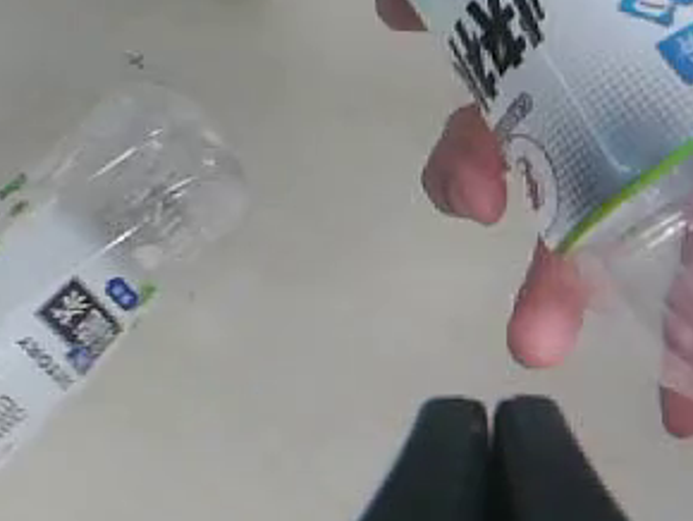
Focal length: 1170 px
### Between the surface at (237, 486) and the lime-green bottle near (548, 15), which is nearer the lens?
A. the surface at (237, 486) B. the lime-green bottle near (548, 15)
B

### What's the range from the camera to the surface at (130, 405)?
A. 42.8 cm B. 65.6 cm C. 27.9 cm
A

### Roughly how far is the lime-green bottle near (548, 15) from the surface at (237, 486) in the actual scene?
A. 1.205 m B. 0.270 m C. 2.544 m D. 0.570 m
B

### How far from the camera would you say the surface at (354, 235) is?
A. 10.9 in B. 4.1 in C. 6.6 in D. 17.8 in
D

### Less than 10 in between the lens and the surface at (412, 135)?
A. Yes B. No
B

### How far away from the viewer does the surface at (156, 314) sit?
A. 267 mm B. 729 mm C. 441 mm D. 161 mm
C

